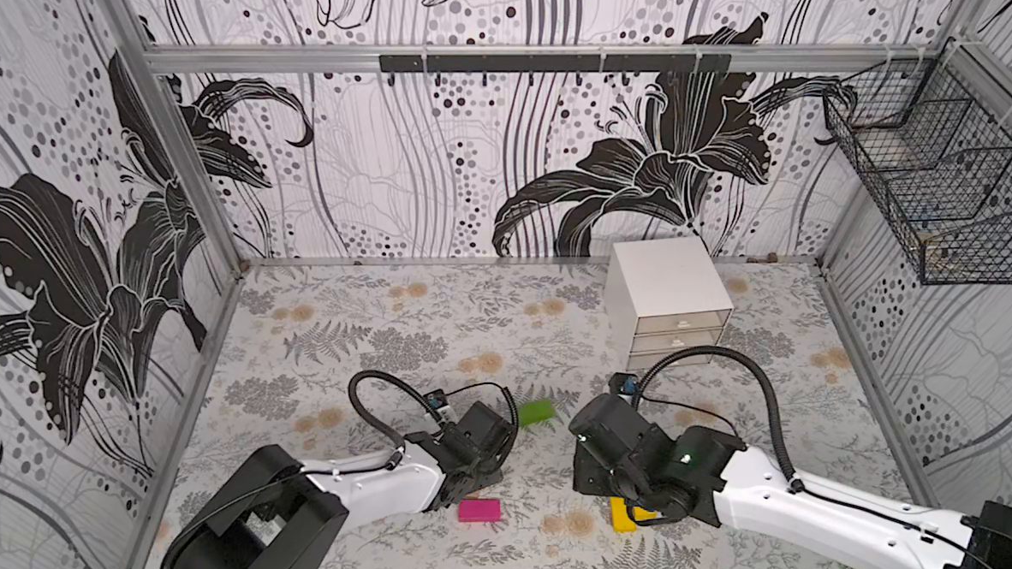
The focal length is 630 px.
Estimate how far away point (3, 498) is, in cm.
70.8
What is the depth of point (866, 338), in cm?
116.5
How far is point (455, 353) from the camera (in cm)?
110.5
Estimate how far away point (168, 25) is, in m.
0.908
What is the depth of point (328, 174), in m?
1.125
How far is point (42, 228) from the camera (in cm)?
75.4
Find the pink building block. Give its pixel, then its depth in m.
(477, 510), 0.909 m
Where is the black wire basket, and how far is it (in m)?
(964, 172), 0.906 m
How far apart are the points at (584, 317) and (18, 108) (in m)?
0.864
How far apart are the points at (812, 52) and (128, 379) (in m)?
1.142
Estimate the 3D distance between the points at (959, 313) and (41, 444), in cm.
126.8
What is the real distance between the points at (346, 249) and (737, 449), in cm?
90.0
